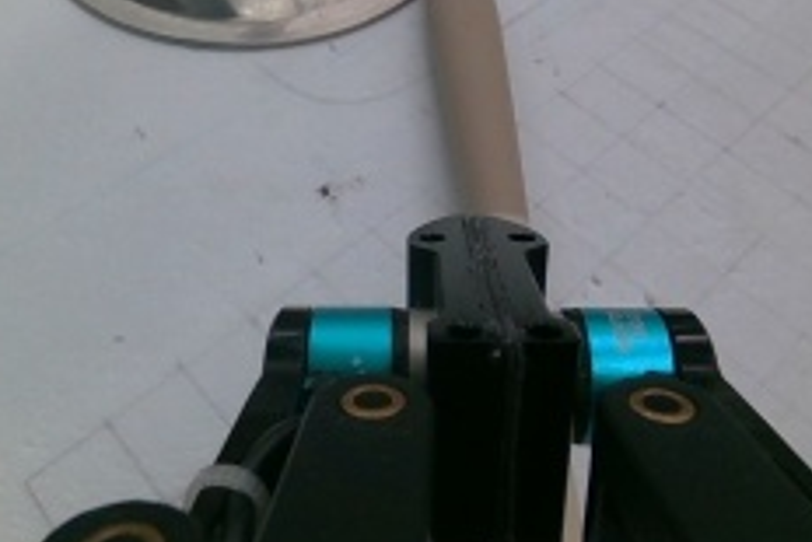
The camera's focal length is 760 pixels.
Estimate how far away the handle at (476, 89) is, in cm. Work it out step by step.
Physical size ~ 2.1 cm
Edge pixels: (437, 95), (510, 84)
Apparent size = sqrt((510 - 437)**2 + (95 - 84)**2) = 74 px
Depth = focal length * physical size / apparent size = 760 * 2.1 / 74 = 21.6 cm
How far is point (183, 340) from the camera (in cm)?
17.6
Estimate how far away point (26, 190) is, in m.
0.200
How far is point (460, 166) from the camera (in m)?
0.207
